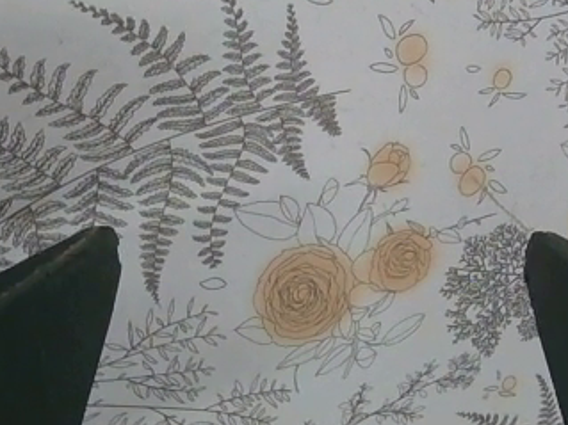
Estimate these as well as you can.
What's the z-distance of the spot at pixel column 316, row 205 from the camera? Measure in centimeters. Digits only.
25.5
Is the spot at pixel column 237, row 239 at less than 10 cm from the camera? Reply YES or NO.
NO.
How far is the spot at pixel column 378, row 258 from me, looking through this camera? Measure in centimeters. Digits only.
27.1
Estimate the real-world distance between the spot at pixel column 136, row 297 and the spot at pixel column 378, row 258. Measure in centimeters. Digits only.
9.2
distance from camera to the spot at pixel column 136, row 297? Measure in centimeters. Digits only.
24.3
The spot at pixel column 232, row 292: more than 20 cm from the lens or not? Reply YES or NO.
YES.
